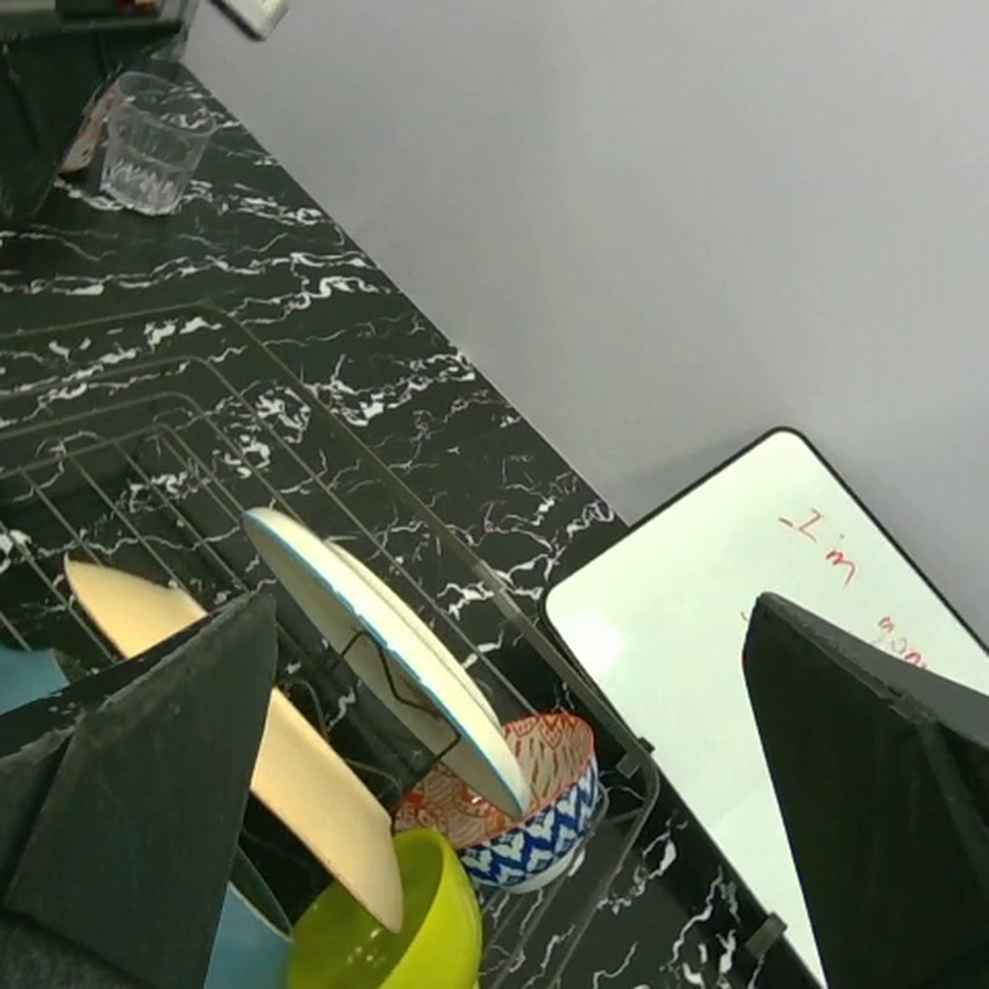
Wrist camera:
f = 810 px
The remaining forward travel before the fingers are even with the red-white patterned bowl at (518, 856) is 4 centimeters.
The side of the gripper that the white plate at (338, 598) is on is the left.
